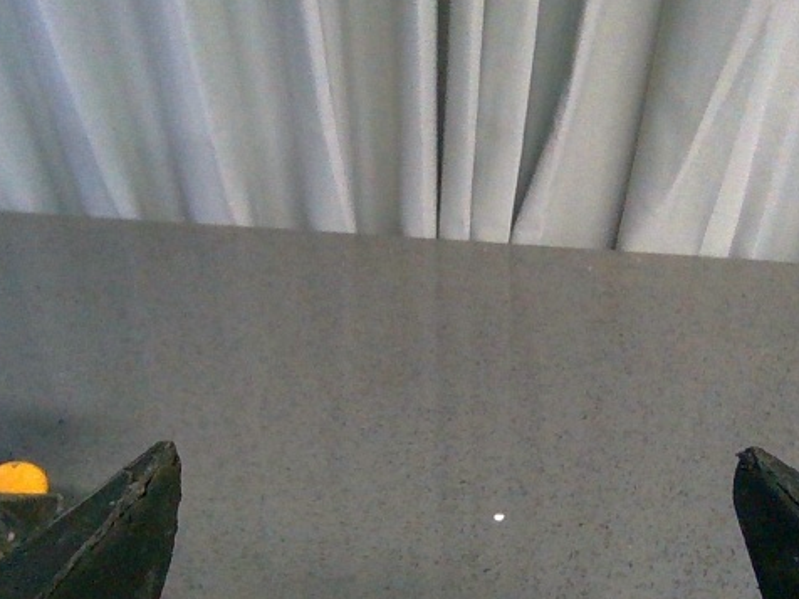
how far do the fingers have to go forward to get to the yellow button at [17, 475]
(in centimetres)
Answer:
~16.6 centimetres
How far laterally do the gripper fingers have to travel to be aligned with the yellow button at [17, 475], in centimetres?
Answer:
left 19.8 centimetres
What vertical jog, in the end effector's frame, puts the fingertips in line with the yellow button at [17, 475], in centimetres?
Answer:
down 16.2 centimetres
